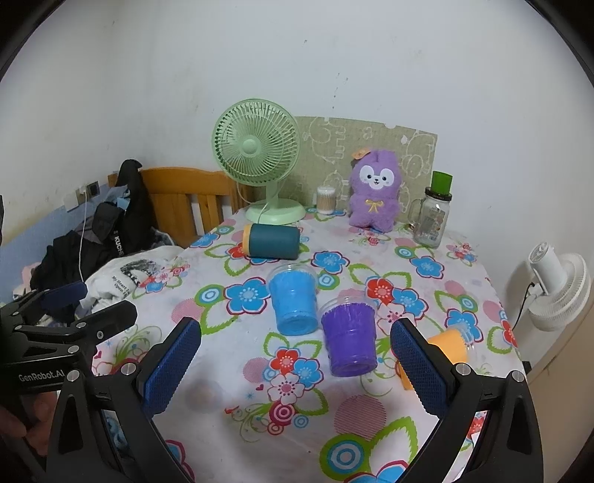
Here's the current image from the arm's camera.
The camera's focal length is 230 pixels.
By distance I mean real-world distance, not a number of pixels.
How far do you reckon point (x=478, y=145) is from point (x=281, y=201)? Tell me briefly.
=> Around 63.4 cm, point to point.
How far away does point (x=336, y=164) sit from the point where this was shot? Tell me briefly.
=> Maybe 63.1 cm.
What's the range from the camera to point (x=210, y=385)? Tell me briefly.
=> Somewhere near 22.8 cm.
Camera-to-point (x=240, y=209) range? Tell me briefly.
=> About 69.9 cm from the camera.
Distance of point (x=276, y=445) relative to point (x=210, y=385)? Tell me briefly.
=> Roughly 10.6 cm in a straight line.
